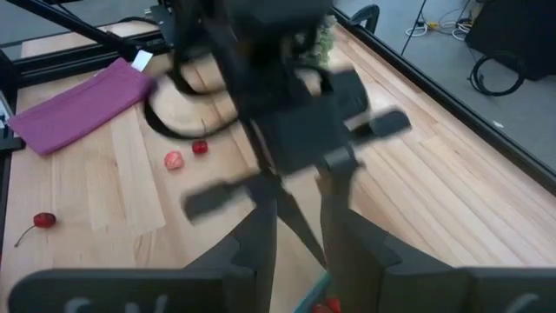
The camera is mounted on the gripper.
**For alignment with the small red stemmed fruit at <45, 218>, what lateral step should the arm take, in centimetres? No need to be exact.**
Should be 31 centimetres to the left.

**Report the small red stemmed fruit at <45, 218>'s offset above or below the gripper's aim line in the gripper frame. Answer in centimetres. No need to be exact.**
For the arm to point straight at the small red stemmed fruit at <45, 218>, its up/down shift in gripper coordinates is 15 centimetres down.

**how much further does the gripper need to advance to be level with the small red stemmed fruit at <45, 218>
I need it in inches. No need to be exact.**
The small red stemmed fruit at <45, 218> is 9 inches ahead.

